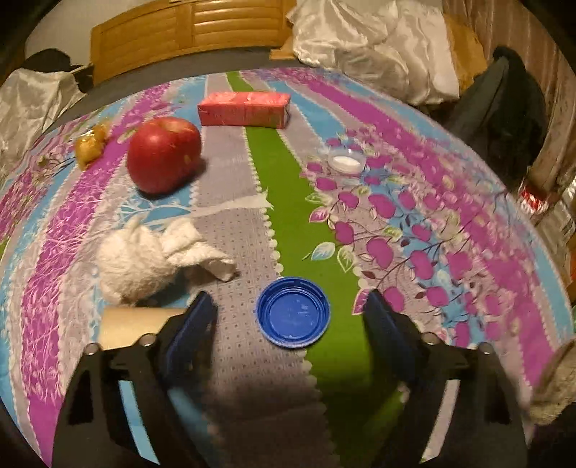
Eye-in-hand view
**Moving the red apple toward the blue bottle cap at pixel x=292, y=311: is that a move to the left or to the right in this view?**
right

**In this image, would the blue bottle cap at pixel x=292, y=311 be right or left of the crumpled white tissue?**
right

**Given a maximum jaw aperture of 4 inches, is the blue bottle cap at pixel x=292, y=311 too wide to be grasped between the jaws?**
no

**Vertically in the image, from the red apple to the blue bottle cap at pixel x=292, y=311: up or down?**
down

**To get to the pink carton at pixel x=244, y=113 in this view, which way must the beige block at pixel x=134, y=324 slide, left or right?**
right

